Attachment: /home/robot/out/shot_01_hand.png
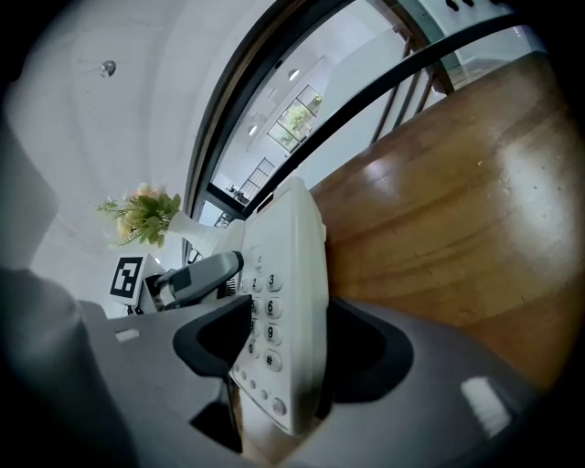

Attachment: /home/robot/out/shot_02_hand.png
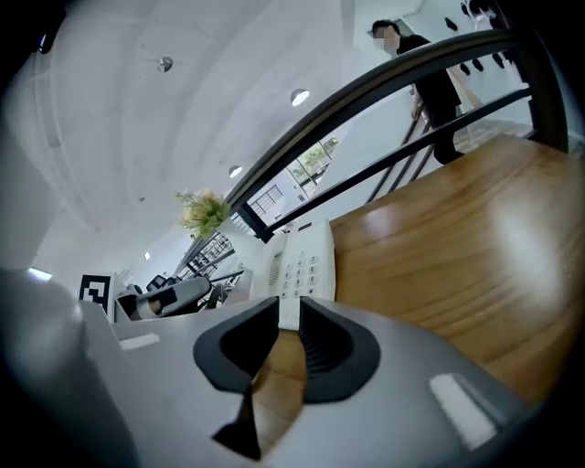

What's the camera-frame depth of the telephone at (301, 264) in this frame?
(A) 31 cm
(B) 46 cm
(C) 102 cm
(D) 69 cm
(A) 31 cm
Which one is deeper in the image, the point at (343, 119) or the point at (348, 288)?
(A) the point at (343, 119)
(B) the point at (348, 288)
(A) the point at (343, 119)
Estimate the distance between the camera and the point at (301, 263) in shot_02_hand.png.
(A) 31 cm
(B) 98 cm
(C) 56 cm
(A) 31 cm
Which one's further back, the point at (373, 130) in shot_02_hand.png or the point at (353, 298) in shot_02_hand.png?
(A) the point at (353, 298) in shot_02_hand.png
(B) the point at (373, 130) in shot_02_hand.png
(B) the point at (373, 130) in shot_02_hand.png
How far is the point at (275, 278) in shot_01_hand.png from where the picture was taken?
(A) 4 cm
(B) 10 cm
(B) 10 cm
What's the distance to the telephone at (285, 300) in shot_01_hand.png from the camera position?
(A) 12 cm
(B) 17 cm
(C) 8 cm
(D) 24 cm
(C) 8 cm
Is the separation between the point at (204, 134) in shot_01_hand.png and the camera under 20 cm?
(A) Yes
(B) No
(B) No
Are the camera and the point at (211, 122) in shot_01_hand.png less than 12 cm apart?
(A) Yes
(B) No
(B) No
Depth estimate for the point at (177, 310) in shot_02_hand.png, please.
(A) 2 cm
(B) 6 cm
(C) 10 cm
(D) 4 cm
(C) 10 cm
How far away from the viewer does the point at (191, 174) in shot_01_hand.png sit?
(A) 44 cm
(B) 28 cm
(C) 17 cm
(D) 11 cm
(A) 44 cm
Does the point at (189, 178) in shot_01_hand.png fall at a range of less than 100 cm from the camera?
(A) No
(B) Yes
(B) Yes
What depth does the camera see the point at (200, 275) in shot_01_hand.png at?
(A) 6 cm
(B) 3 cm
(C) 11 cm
(C) 11 cm
